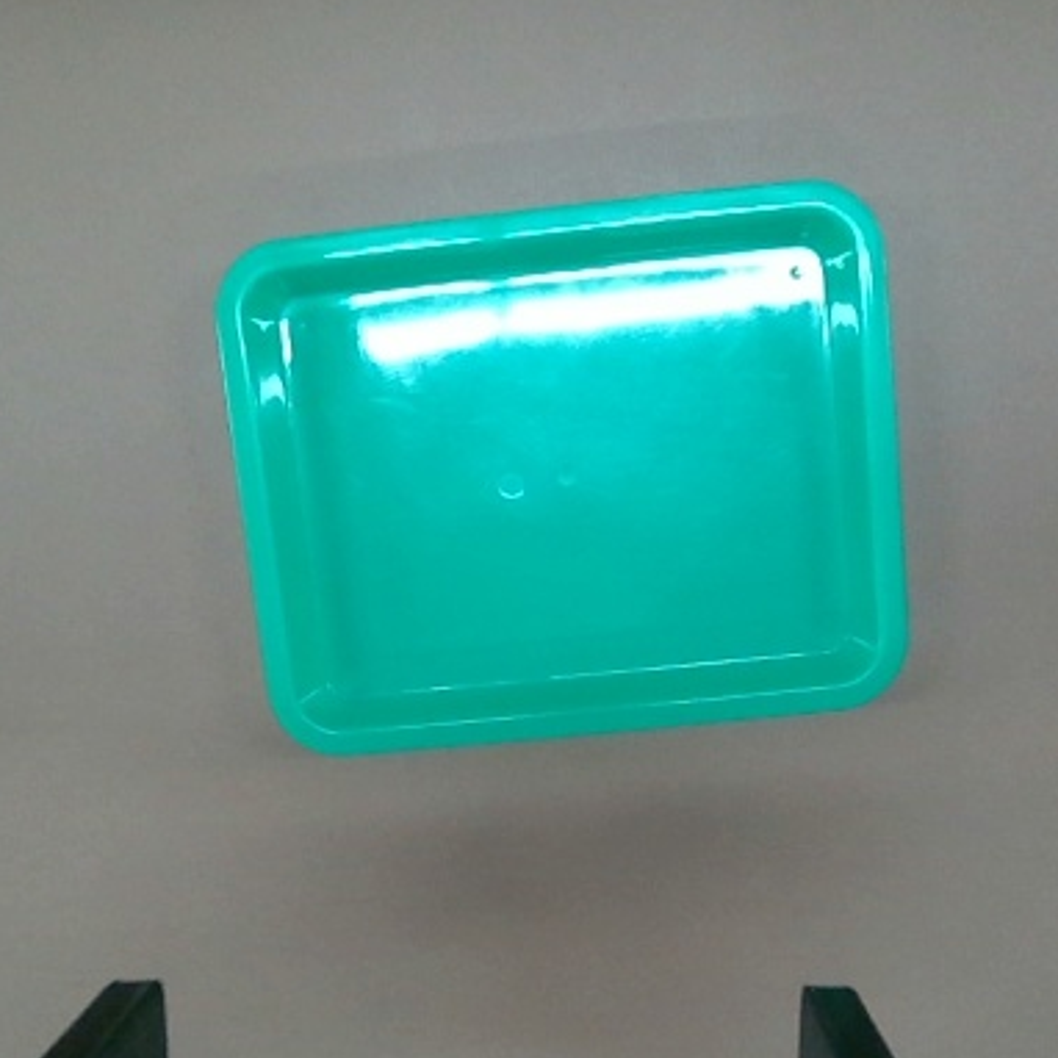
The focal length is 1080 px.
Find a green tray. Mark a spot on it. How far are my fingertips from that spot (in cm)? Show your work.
Where the fingertips would meet: at (486, 1010), depth: about 16.4 cm
Green tray: at (566, 455), depth: about 56.8 cm
Ahead = object depth - fingertip depth = 56.8 - 16.4 = 40.4 cm
Right of the fingertips: about 1.7 cm
Down from the fingertips: about -14.1 cm
Straight-line distance = sqrt(ahead^2 + right^2 + down^2) = sqrt(40.4^2 + 1.7^2 + (-14.1)^2) = 42.8 cm
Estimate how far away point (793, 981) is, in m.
0.604
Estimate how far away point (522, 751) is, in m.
0.591
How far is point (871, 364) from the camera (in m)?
0.531
